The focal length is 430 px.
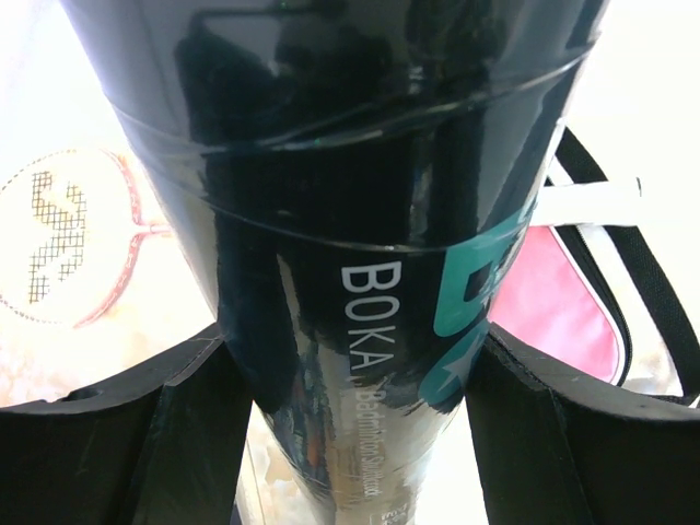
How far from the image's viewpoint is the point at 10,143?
1.631 ft

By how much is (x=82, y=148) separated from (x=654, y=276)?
0.540 metres

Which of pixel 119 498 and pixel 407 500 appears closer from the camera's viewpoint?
pixel 119 498

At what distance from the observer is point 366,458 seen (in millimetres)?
114

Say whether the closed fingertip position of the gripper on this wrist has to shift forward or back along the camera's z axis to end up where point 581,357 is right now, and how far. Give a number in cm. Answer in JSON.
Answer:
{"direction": "forward", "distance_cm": 12.6}

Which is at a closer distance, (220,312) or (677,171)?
(220,312)

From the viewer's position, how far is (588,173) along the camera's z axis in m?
0.296

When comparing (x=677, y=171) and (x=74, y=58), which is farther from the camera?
(x=74, y=58)

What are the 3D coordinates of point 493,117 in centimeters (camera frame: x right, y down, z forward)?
(1.7, -1.8, 5.4)

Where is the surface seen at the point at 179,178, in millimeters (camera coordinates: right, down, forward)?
(-26, -12, 62)

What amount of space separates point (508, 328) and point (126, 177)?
390mm

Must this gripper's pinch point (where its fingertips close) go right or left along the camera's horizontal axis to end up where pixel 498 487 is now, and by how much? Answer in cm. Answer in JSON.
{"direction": "right", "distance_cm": 3.3}

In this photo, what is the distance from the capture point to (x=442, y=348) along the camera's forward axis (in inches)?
3.38

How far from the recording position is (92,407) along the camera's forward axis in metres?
0.063

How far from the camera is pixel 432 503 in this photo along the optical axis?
0.313 meters

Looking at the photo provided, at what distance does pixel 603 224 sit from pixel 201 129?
0.299m

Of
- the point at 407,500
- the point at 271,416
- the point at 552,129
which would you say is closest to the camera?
the point at 552,129

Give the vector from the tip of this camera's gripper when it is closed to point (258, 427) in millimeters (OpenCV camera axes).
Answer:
(-84, 121, 214)

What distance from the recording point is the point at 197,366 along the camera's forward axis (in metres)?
0.092

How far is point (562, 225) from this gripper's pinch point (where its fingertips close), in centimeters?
20.9

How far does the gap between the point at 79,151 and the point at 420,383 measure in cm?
50.5

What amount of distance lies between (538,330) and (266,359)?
244mm

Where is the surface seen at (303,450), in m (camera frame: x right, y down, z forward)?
(-0.014, 0.051, 0.117)

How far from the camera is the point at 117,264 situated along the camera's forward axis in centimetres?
42.8

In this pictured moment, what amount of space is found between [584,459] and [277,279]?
2.13 inches

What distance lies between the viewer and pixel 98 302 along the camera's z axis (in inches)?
16.99

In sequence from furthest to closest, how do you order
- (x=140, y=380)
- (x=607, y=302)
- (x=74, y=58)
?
(x=74, y=58)
(x=607, y=302)
(x=140, y=380)
